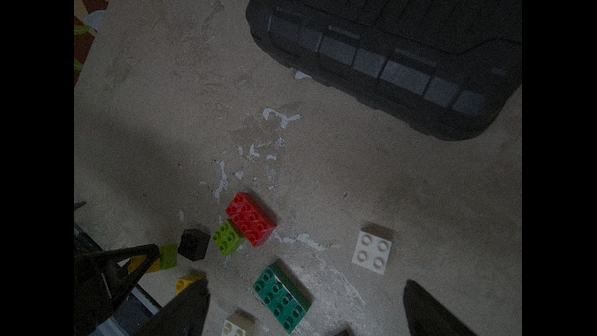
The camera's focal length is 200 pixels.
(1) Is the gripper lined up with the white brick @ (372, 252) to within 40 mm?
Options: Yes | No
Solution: No
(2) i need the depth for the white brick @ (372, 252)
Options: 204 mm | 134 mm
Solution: 204 mm
